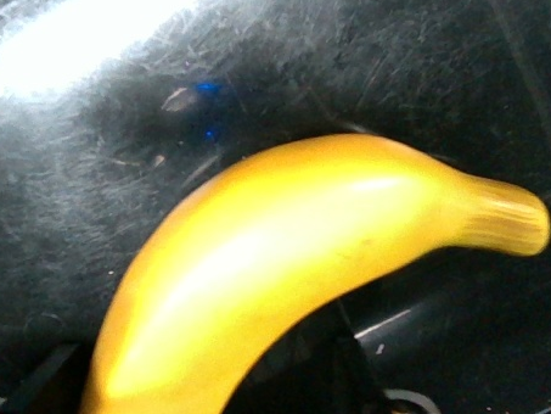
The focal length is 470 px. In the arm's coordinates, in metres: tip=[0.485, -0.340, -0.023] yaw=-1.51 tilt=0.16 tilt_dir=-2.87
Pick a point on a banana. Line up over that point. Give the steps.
Banana: at (262, 281)
Spot straight below the gripper: (211, 354)
Gap right in the picture ≈ 0.014 m
Gap up in the picture ≈ 0.051 m
Picture right, in the arm's axes = (cos(yaw), sin(yaw)) = (cos(-1.51), sin(-1.51)) = (0.061, -0.998)
Picture up, in the arm's axes = (-sin(yaw), cos(yaw)) = (0.998, 0.061)
Move = gap right * picture right + gap up * picture up = 0.014 * (0.061, -0.998) + 0.051 * (0.998, 0.061) = (0.052, -0.011) m
Target = tip + move = (0.485, -0.340) + (0.052, -0.011) = (0.537, -0.351) m
Length of the move = sqrt(0.052^2 + (-0.011)^2) = 0.053 m
Lined up before moving (within 0.02 m)? 0.053 >= 0.02, so no
